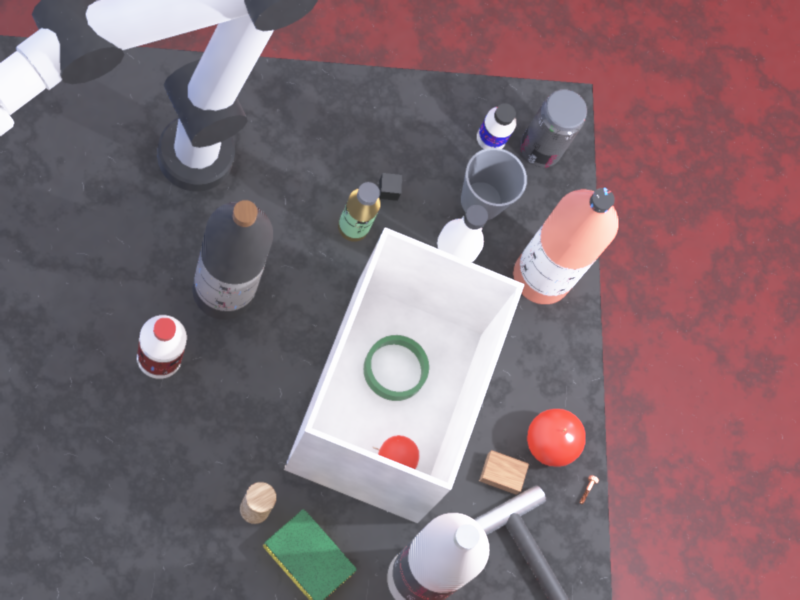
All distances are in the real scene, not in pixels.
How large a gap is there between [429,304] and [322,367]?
177 millimetres

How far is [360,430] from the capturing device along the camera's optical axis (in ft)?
8.131

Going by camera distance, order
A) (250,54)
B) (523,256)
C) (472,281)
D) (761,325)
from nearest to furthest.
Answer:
1. (250,54)
2. (472,281)
3. (523,256)
4. (761,325)

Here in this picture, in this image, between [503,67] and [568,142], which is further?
[503,67]

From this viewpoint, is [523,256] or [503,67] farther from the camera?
[503,67]

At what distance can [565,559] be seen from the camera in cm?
247.7

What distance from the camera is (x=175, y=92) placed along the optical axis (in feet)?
7.755

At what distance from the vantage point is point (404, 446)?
2.420 metres

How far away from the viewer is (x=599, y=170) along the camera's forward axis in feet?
11.618

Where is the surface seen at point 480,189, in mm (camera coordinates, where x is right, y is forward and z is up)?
(120, 2628, 164)

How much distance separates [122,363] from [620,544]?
122.4cm

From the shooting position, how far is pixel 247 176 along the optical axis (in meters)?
2.571

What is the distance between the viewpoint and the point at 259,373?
2481 mm

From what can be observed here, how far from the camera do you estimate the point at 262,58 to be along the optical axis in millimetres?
2635

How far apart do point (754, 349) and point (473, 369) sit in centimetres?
116.2

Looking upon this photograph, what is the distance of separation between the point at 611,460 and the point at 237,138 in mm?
1134

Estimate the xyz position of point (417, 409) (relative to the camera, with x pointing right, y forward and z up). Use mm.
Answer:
(25, 2503, -155)

